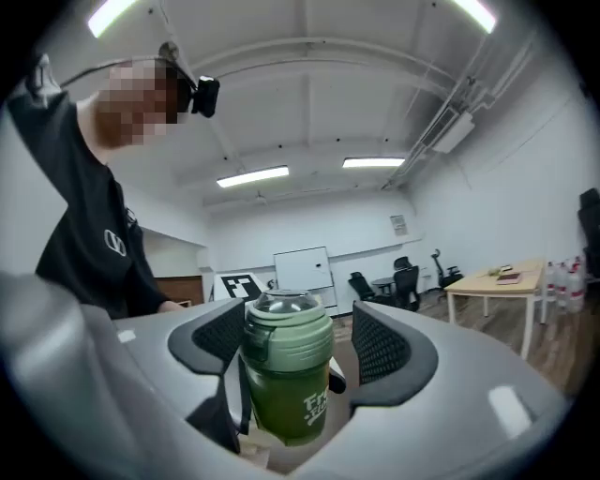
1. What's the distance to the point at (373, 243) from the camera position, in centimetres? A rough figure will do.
330 centimetres
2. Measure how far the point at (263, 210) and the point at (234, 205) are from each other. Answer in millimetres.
804 millimetres
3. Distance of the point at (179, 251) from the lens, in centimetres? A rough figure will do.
335 centimetres
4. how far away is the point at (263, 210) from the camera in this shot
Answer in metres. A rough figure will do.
3.64 metres
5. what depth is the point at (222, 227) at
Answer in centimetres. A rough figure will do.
359 centimetres
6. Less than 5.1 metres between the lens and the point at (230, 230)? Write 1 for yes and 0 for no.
1
